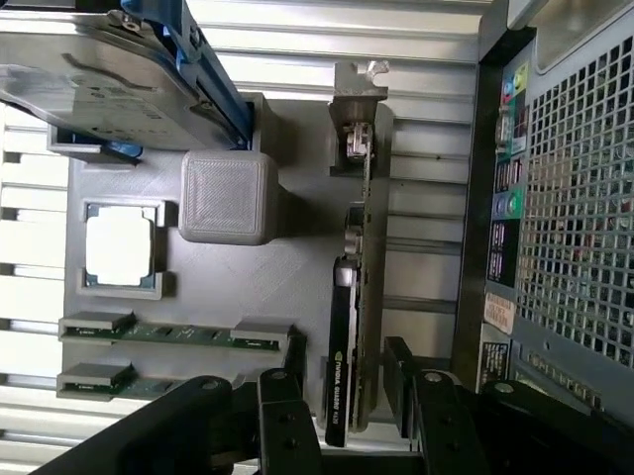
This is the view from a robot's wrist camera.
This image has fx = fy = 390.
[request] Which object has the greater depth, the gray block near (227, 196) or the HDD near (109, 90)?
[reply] The HDD is farther.
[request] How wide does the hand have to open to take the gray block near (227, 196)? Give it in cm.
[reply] Maybe 3.0 cm.
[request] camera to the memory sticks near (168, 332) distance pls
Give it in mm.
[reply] It's 249 mm away.
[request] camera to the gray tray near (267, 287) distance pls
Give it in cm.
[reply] 25.9 cm.
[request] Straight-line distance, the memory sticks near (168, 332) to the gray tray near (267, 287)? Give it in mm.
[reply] Roughly 69 mm in a straight line.
